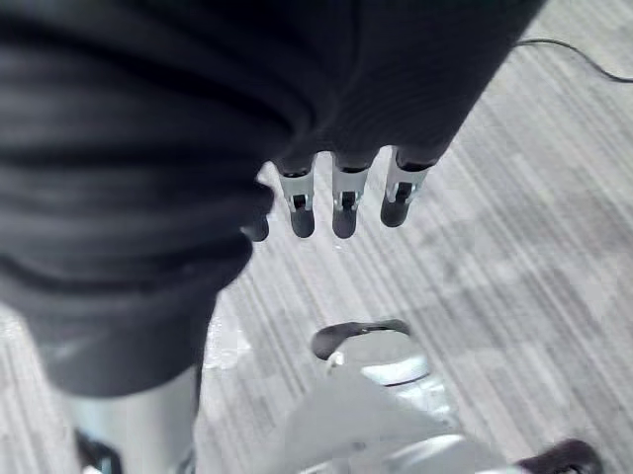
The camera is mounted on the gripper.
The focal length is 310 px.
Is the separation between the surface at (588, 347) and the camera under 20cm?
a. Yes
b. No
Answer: b
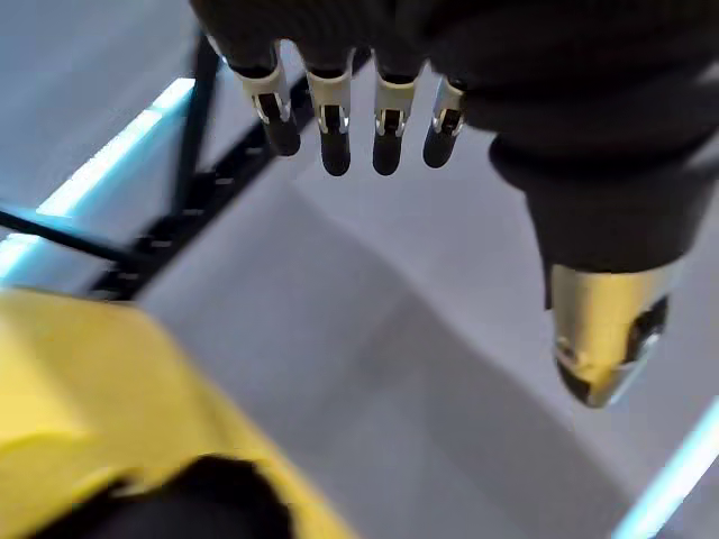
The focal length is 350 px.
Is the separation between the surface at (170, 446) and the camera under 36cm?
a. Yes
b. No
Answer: a
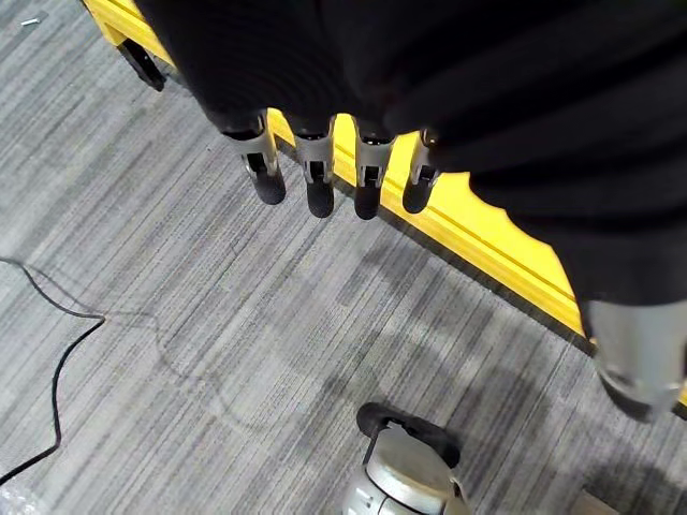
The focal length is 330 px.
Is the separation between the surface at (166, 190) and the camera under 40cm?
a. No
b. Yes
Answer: a
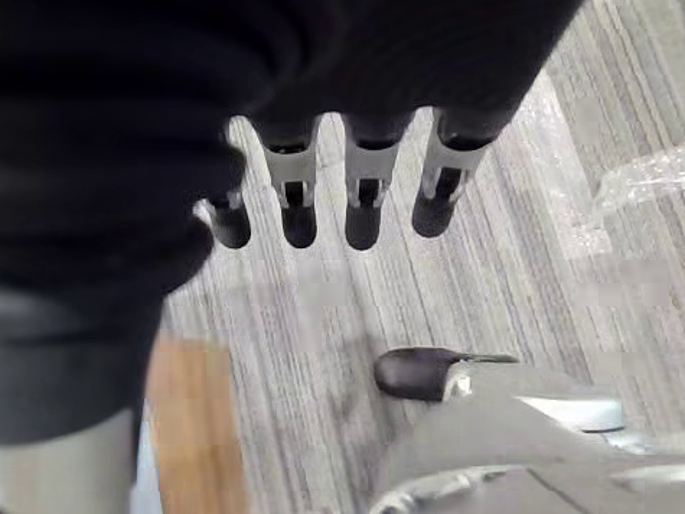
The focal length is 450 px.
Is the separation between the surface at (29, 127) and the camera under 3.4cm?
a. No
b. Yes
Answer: a
